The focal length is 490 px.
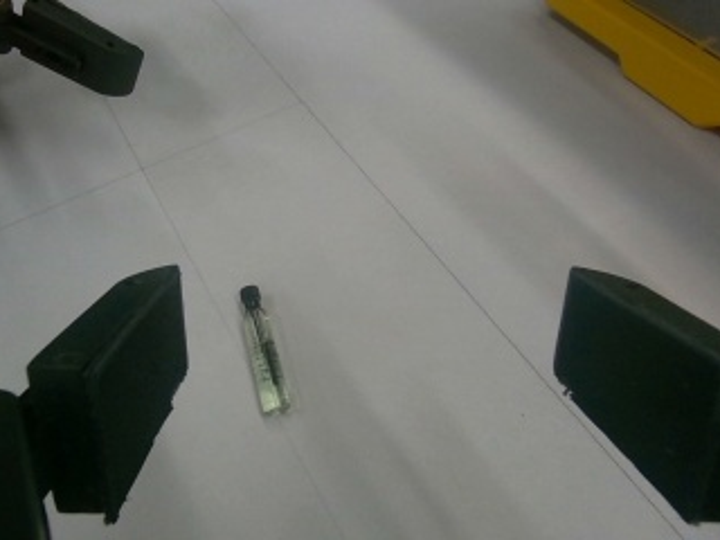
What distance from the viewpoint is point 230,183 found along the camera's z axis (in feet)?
0.775

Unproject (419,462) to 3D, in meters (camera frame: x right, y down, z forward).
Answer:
(0.021, 0.068, 0.174)

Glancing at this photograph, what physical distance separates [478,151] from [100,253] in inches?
7.42

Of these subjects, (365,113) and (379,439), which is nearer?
(379,439)

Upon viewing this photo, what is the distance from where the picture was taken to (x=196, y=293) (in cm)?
20.4

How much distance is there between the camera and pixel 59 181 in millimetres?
232

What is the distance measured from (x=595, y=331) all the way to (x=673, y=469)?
0.023 metres

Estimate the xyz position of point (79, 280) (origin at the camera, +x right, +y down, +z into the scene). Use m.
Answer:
(-0.122, 0.004, 0.205)

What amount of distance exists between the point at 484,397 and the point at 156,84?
23.9 cm

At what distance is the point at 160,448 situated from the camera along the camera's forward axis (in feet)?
0.561

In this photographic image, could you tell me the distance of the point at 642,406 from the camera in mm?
80

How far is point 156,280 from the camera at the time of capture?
85 millimetres

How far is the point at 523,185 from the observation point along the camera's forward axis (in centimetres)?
24.2

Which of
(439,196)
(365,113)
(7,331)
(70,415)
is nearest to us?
(70,415)

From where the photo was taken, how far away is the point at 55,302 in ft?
0.651

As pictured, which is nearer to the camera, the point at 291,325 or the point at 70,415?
the point at 70,415

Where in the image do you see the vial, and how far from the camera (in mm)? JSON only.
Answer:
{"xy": [264, 347], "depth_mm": 185}

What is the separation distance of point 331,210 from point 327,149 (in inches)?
1.53
